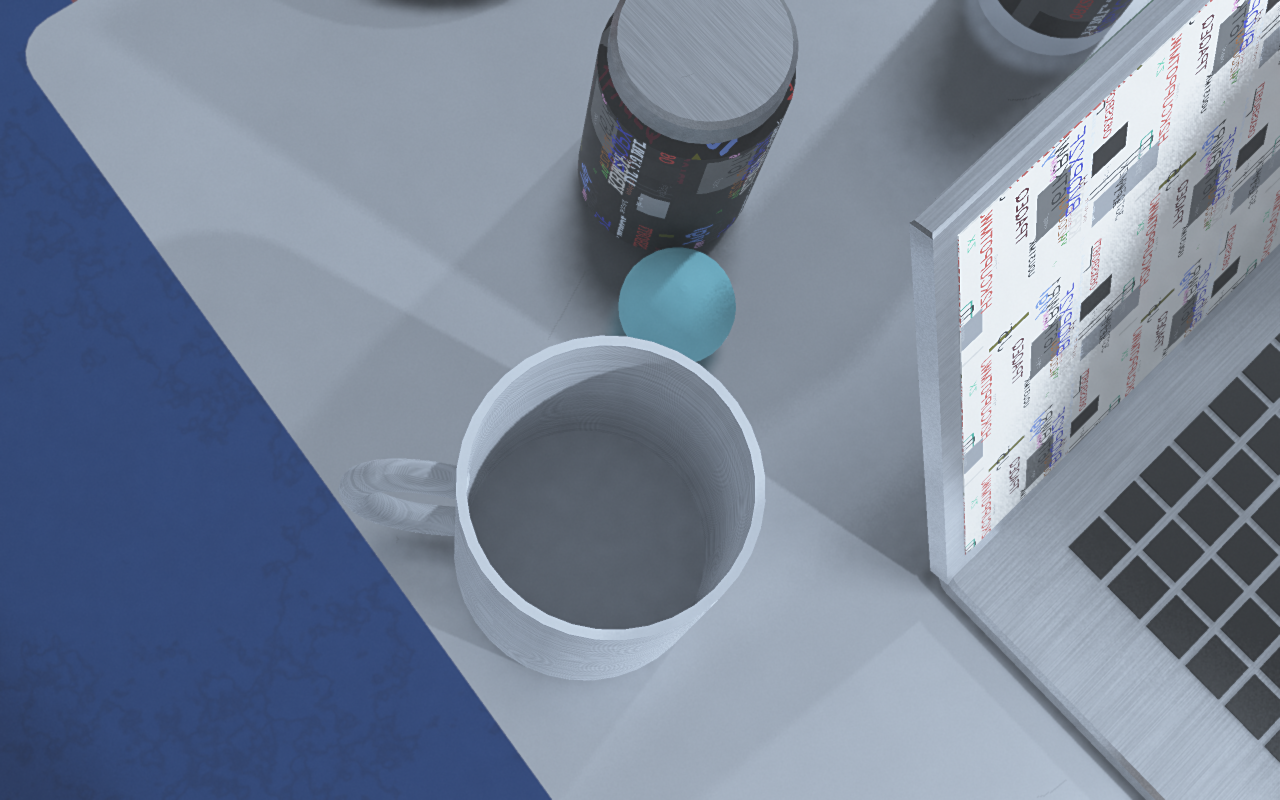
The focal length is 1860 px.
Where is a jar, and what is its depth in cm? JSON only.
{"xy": [684, 115], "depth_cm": 56.6}
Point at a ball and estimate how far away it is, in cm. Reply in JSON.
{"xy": [678, 302], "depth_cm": 63.0}
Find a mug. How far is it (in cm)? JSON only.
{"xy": [588, 504], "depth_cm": 64.7}
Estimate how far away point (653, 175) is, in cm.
60.4
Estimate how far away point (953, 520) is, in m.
0.609
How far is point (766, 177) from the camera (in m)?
0.689
